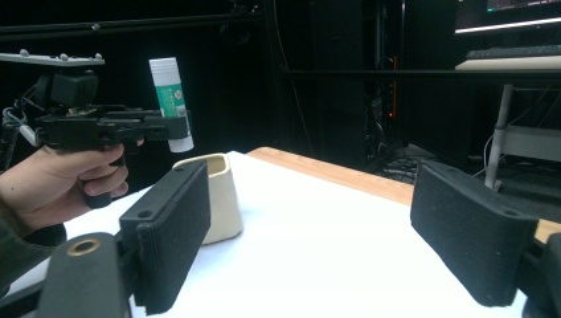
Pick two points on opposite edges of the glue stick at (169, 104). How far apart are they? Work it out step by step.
Actual span ≈ 2.5 cm
Edge pixels: (160, 107), (184, 101)
Span in the image = sqrt((184 - 160)^2 + (107 - 101)^2) = 25 px
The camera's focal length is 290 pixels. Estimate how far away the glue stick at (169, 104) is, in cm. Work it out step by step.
Distance from the camera = focal length * actual span / span in the image = 290 * 2.5 / 25 = 29.0 cm
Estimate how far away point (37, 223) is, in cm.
29.0
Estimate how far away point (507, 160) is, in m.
1.837
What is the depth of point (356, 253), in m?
0.367
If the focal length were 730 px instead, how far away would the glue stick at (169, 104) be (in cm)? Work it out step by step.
Distance from the camera = focal length * actual span / span in the image = 730 * 2.5 / 25 = 73.0 cm
